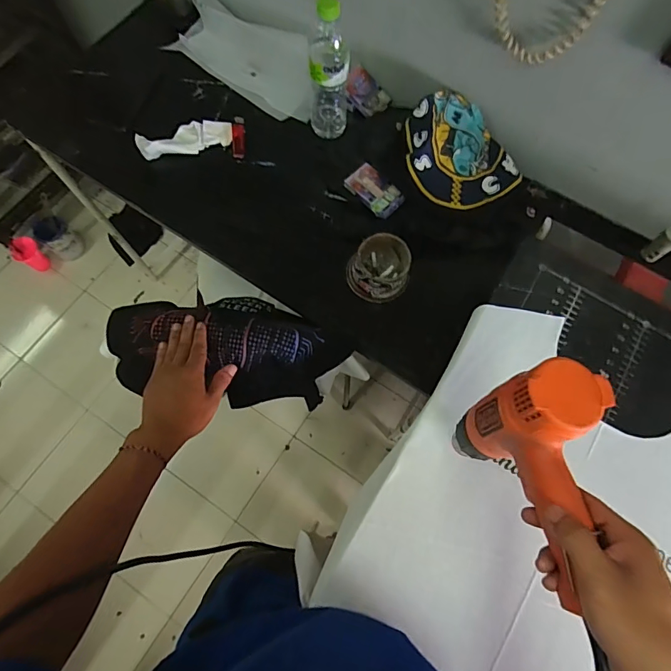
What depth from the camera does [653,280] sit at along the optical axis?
25.60 inches

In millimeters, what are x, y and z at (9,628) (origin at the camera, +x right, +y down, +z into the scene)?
(-245, 220, 323)

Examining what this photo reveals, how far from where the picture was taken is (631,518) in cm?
52.9

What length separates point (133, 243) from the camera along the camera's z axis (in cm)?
162.7

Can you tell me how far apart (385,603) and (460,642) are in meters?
0.092

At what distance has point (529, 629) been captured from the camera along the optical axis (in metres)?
0.489

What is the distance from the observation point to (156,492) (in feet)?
4.296

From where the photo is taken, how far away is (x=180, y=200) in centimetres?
78.8

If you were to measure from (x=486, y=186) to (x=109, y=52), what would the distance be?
2.638 ft

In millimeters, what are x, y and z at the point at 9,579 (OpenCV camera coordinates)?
(-266, 199, 352)

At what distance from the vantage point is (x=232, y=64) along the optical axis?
0.856 meters

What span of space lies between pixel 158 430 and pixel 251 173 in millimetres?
516

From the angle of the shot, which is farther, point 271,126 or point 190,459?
point 190,459

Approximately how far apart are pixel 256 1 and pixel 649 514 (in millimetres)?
1076

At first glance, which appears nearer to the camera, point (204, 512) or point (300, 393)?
point (300, 393)

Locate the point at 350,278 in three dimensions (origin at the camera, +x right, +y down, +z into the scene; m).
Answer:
(0.025, -0.095, 0.723)

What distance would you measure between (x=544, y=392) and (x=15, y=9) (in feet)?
5.813

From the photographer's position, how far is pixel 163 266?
1.634m

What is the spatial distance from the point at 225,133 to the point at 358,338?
474mm

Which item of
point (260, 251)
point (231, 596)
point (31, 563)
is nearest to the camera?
point (31, 563)

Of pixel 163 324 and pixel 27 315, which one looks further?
pixel 27 315

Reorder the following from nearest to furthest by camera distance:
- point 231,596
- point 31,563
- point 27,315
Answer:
1. point 31,563
2. point 231,596
3. point 27,315

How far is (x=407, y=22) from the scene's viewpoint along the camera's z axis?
2.338 ft
